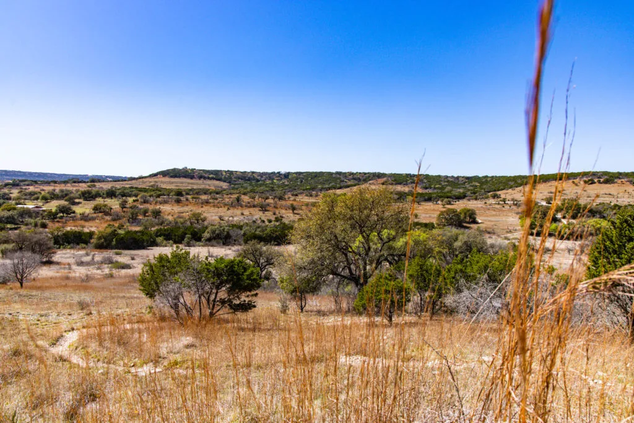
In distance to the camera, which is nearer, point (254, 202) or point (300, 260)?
point (300, 260)

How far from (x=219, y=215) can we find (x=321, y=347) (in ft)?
139

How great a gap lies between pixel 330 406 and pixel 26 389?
13.7 feet

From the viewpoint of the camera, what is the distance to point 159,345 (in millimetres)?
6176

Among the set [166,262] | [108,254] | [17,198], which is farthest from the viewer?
[17,198]

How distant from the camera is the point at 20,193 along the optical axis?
182 ft

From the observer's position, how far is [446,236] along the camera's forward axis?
20.2 m

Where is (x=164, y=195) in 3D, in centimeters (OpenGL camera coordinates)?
(-2878, 304, -5894)

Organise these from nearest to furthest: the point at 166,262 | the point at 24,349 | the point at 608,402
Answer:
the point at 608,402, the point at 24,349, the point at 166,262

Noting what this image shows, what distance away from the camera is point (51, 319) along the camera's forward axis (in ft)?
31.8

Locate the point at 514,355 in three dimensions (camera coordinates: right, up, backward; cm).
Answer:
(61, -44, -96)

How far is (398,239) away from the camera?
14.1m

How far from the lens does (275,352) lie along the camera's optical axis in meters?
5.16

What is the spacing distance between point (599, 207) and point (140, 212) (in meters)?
51.8

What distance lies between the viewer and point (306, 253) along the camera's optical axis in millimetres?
13352

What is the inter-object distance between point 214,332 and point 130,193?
6057 cm

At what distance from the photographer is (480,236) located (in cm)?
1978

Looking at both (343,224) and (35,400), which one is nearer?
(35,400)

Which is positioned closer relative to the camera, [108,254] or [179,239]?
[108,254]

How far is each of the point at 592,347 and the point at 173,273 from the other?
396 inches

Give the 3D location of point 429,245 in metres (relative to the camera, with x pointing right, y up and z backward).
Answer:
(5.32, -1.61, -14.80)

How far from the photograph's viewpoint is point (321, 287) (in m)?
14.7

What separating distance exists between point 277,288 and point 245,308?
8.19m
